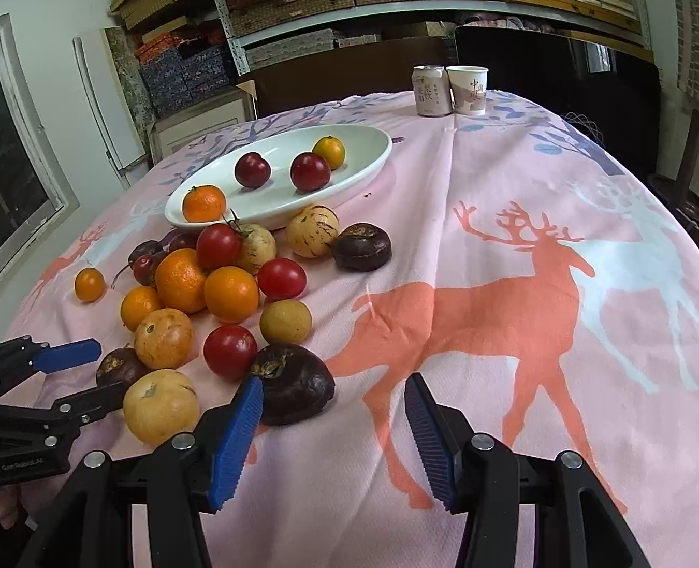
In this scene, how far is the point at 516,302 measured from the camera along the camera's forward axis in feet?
0.525

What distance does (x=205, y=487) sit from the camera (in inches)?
2.32

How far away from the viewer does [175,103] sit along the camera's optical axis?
4.323 feet

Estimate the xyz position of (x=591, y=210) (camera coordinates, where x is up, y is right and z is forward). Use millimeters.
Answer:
(66, 211, 214)

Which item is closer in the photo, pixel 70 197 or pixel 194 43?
pixel 70 197

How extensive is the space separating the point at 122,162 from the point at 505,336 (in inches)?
69.25

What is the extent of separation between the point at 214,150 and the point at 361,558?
2.266ft

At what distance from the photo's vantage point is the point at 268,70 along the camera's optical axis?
3.694 ft

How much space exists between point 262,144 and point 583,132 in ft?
4.141

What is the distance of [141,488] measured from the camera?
0.055 m

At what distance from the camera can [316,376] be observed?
0.138m

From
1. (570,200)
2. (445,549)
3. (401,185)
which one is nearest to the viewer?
(445,549)

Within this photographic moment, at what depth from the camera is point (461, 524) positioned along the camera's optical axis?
0.285 feet

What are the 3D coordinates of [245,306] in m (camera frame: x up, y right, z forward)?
(-0.014, -0.063, 0.188)

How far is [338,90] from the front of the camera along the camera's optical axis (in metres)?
1.147

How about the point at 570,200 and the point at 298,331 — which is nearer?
the point at 298,331

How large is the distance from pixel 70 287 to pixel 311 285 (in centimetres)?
33.9

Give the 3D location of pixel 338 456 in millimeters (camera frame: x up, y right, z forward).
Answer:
(-72, -4, 119)

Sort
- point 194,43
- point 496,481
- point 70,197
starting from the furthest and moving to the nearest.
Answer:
1. point 194,43
2. point 70,197
3. point 496,481

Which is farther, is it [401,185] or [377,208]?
[401,185]

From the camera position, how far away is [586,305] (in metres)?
0.150

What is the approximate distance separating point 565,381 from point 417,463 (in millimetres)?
81

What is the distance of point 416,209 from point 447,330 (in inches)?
4.97
